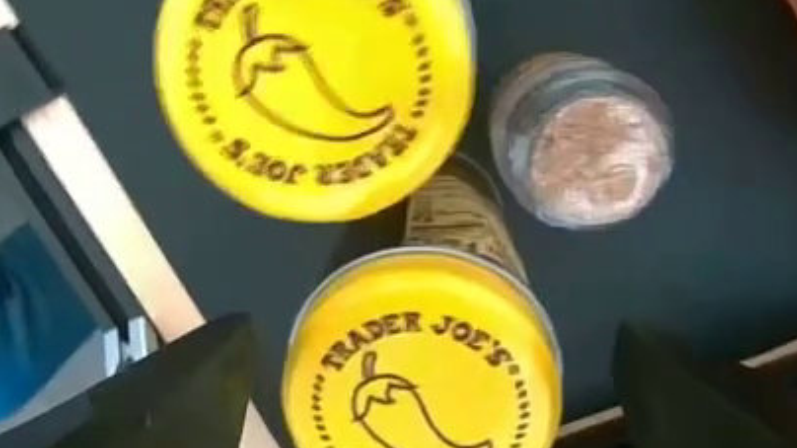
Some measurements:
> Taking the tiny pinkish-topped jar at <584, 139> as the fixed target, in which direction, right or left, must the yellow-lidded jar at <423, 383> travel within the frame?
Right.
> When the yellow-lidded jar at <423, 383> is moved to the tiny pinkish-topped jar at <584, 139>, is the motion up or down in the image?
Up.
